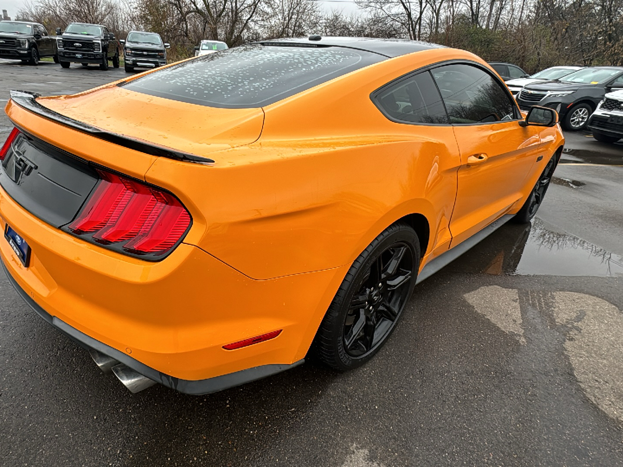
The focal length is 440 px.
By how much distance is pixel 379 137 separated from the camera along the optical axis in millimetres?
1967

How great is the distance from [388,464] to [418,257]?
1056 millimetres

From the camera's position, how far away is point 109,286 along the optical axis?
140 centimetres

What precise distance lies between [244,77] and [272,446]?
1.67 m

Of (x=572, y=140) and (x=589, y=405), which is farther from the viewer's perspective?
(x=572, y=140)

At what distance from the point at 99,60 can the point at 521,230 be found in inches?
772

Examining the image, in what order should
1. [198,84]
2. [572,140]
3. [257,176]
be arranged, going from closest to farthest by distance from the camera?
[257,176] < [198,84] < [572,140]

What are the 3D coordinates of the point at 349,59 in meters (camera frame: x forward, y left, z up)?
(2.29, -0.19, 0.89)

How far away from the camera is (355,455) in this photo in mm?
1786

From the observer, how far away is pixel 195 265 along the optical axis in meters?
1.35

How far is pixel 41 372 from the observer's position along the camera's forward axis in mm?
1954

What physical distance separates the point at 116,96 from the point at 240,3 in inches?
1267

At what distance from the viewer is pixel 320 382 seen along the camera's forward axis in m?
2.14

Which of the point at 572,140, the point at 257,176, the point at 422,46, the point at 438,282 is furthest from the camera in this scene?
the point at 572,140

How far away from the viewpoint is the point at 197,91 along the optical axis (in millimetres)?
1986

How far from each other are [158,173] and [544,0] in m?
31.4

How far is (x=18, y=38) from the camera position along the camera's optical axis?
17.9m

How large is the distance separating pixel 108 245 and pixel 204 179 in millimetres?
411

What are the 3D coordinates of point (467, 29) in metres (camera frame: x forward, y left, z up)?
(27.59, -9.31, 12.31)

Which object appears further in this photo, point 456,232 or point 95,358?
point 456,232

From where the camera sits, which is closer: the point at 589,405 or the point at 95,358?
the point at 95,358

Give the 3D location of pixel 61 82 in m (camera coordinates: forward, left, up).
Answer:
(13.11, 7.77, 4.69)

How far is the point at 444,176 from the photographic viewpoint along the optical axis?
7.77 feet
